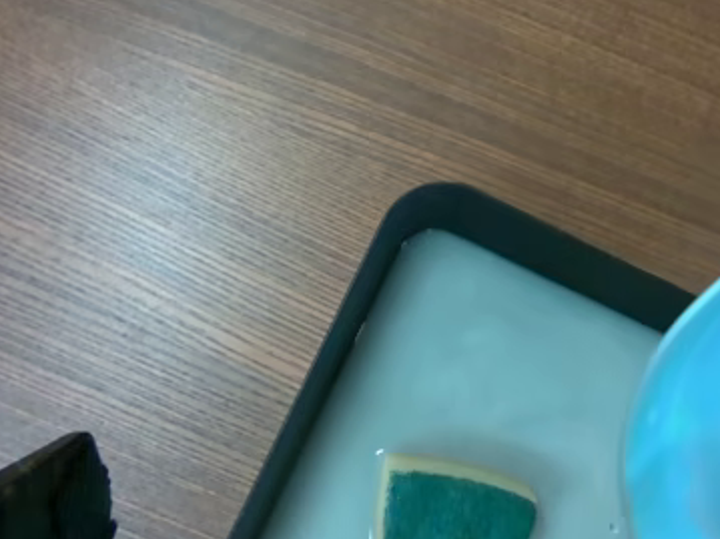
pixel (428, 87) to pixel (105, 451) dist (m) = 0.201
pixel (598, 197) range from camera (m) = 0.283
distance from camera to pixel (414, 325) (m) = 0.267
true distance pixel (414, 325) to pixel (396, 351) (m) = 0.013
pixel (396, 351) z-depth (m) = 0.265
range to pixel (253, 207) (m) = 0.282
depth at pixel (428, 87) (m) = 0.294
